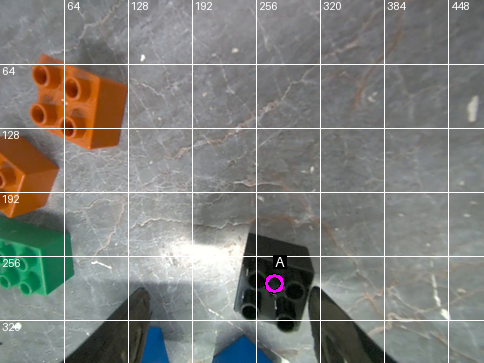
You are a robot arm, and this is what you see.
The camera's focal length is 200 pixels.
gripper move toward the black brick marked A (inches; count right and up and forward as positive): [+0.8, +0.3, +0.0]
